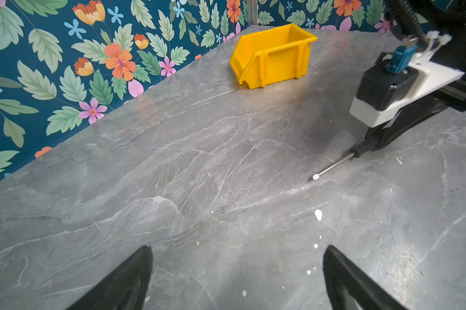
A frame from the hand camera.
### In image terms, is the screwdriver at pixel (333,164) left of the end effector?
no

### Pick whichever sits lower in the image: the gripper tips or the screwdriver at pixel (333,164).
the gripper tips

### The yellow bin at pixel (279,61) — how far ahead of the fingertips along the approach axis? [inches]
15.0 inches

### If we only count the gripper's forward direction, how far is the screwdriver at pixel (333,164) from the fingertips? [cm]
16.2 centimeters

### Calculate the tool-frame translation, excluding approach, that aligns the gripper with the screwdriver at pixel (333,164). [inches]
5.6 inches right / 1.6 inches down

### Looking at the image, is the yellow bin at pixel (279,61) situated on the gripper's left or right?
right

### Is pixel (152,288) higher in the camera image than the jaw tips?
no

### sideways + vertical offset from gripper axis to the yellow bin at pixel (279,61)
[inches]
3.7 inches right / 3.5 inches up

